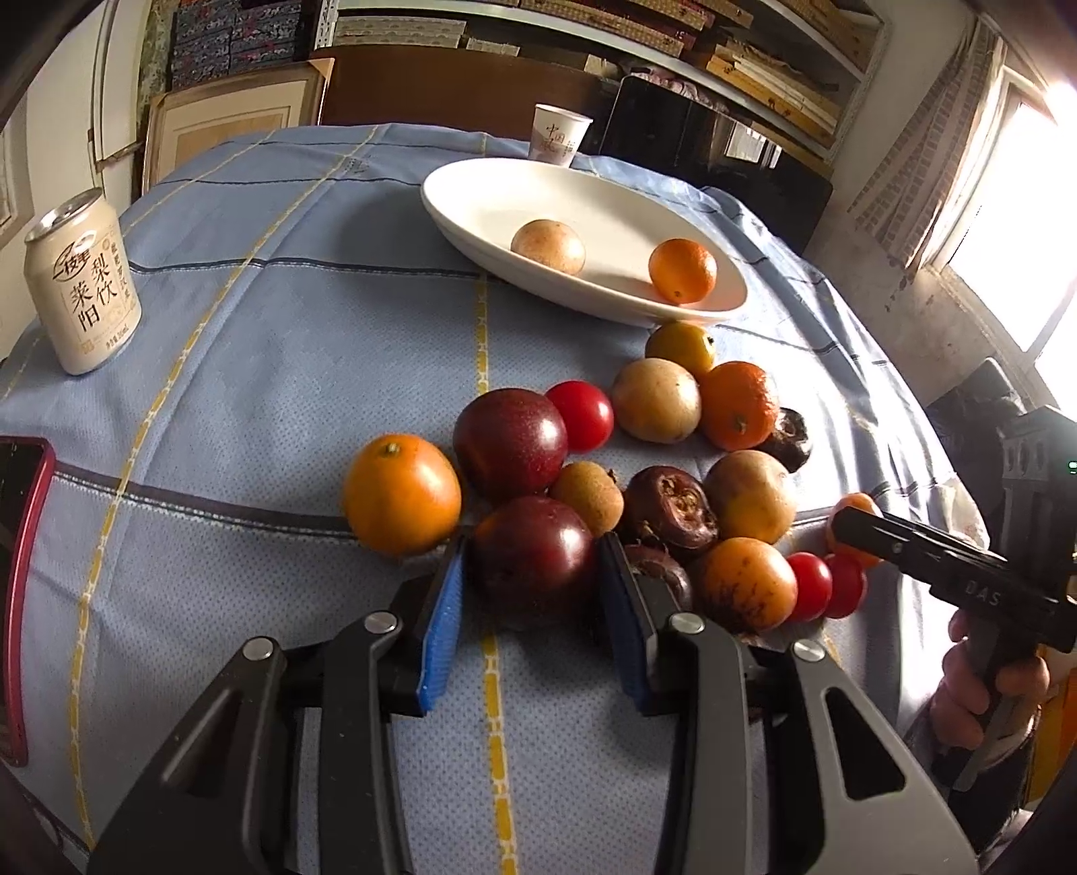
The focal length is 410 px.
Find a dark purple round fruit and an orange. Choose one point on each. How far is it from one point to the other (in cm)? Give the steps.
Dark purple round fruit: at (531, 562), depth ≈ 10.8 cm
Orange: at (401, 493), depth ≈ 10.9 cm
Offset across the image ≈ 4.0 cm
Depth offset = 10.9 - 10.8 = 0.1 cm
Straight-line distance = sqrt(offset across the image^2 + depth offset^2) = sqrt(4.0^2 + 0.1^2) = 4.0 cm
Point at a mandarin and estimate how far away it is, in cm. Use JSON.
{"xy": [680, 268], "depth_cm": 24.1}
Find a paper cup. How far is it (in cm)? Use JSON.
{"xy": [558, 137], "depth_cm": 39.5}
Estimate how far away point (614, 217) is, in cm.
35.4
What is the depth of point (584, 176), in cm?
35.1
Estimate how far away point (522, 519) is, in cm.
11.5
